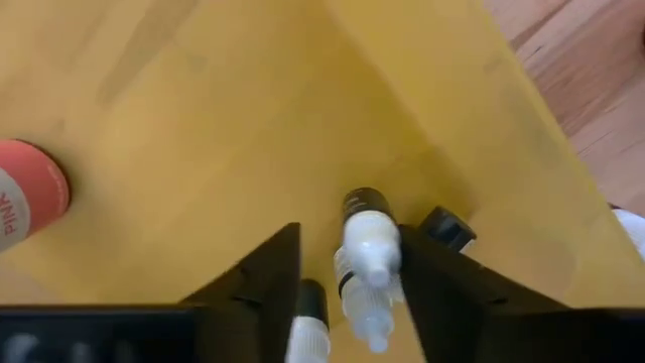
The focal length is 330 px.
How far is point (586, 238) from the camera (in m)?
0.15
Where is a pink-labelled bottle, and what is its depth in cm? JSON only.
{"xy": [34, 188], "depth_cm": 10.9}
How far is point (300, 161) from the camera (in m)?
0.13
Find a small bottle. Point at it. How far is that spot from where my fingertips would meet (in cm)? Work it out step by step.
Where the fingertips would meet: pixel (355, 241), depth ≈ 11.0 cm
Small bottle: pixel (370, 231), depth ≈ 9.5 cm
Ahead = object depth − fingertip depth = 9.5 − 11.0 = -1.5 cm
Right of the fingertips ≈ 0.3 cm
Down from the fingertips ≈ -0.5 cm
Straight-line distance = √(ahead² + right² + down²) = √((-1.5)² + 0.3² + (-0.5)²) = 1.6 cm
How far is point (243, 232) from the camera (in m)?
0.14
